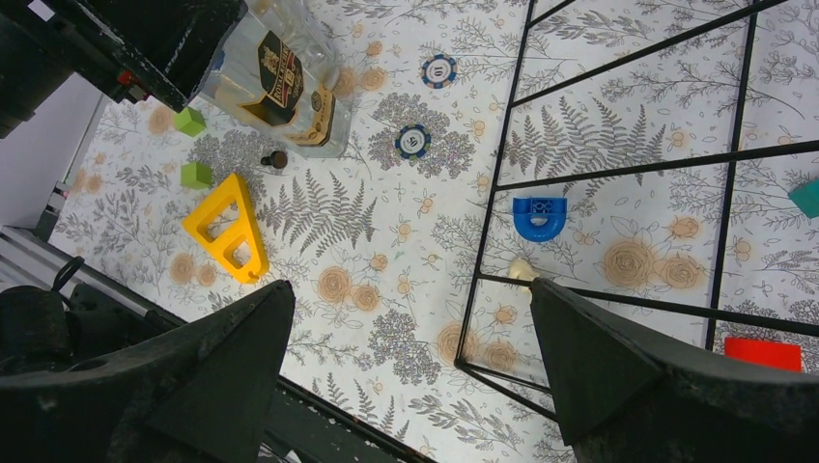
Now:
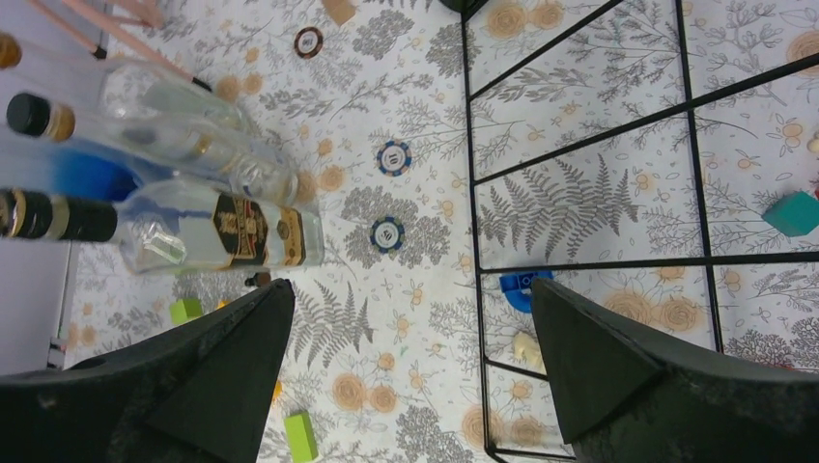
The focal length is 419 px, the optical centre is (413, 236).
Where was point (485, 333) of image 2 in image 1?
[484, 253]
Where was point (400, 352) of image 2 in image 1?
[395, 256]
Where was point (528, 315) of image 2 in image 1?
[531, 245]
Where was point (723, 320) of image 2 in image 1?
[724, 286]
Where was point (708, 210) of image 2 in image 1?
[736, 178]
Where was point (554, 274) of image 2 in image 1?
[568, 209]
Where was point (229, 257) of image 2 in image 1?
[262, 93]
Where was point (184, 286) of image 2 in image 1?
[200, 155]
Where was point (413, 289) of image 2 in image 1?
[424, 198]
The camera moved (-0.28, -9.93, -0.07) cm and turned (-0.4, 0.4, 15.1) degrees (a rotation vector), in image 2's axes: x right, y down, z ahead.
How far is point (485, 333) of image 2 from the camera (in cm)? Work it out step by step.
Same point in image 1: (484, 253)
Lens distortion: small
Corrected for the turn = (484, 253) rotated by (0.4, -0.4, -15.1) degrees = (483, 231)
Disparity in y = 231 - 333 = -102 px
Pixels from centre = 231 - 236 = -5 px
Depth = (focal length · move down - pixels from centre · move ahead) / disparity = (419 · (-9.93) - (-5) · (-0.07)) / (-102) = (-4160.67 - 0.35) / (-102) = -4161.02 / (-102) = 40.8 cm
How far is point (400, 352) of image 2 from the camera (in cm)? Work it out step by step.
Same point in image 1: (395, 256)
Lens distortion: small
Corrected for the turn = (395, 256) rotated by (0.4, -0.4, -15.1) degrees = (398, 257)
Disparity in y = 257 - 352 = -95 px
Pixels from centre = 257 - 236 = 21 px
Depth = (focal length · move down - pixels from centre · move ahead) / disparity = (419 · (-9.93) - 21 · (-0.07)) / (-95) = (-4160.67 - (-1.47)) / (-95) = -4159.2 / (-95) = 43.8 cm
